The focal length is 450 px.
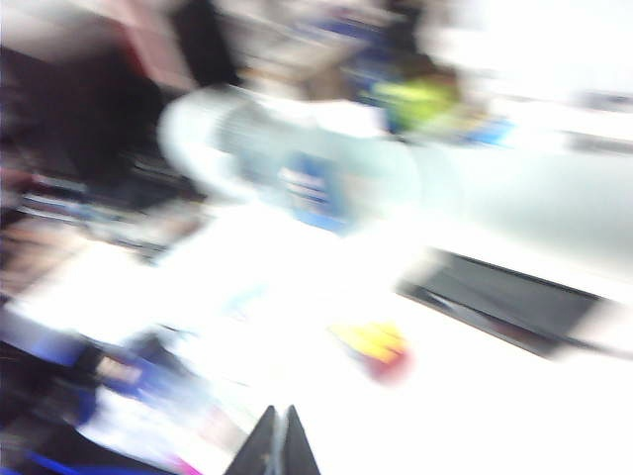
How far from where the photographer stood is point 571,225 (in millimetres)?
554

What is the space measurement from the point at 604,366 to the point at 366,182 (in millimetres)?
504

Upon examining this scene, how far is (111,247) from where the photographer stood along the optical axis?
0.98 metres

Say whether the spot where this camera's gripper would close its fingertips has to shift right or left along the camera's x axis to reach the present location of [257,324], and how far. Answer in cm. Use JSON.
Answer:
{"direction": "left", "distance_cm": 8.4}

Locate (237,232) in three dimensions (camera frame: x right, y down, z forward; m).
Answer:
(-0.155, -0.007, 0.827)

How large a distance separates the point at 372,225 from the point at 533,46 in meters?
0.39

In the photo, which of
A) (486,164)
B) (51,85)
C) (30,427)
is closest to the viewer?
(30,427)

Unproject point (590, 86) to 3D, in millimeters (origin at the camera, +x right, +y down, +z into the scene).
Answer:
(368, -205, 618)

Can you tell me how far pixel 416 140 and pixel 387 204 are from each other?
6.82 inches

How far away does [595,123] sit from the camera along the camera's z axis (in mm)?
590

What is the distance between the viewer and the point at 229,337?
0.64 m

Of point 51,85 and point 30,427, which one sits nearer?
point 30,427

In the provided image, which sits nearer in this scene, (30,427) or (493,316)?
(30,427)

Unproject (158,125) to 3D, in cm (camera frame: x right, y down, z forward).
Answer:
(-45.9, -31.1, 126.8)

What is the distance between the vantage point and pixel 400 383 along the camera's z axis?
0.51 m

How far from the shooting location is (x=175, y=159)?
49.64 inches

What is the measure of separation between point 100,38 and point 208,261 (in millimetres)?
749

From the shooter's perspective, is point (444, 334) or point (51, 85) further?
point (51, 85)

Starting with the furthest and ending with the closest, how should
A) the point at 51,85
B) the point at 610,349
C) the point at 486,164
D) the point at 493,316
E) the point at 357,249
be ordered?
the point at 51,85 > the point at 357,249 > the point at 486,164 > the point at 493,316 > the point at 610,349

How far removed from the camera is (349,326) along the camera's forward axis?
0.54 m

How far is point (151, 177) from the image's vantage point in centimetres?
132.2

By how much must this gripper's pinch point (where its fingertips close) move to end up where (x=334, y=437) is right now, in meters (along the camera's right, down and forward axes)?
(0.022, 0.176, 0.380)

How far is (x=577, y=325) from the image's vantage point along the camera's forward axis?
1.603 feet

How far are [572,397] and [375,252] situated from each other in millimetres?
334

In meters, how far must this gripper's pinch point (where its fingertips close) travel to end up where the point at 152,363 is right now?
0.25

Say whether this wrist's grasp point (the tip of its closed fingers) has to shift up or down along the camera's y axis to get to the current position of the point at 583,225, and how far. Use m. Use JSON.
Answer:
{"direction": "up", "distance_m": 0.050}

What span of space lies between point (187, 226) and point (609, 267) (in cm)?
91.0
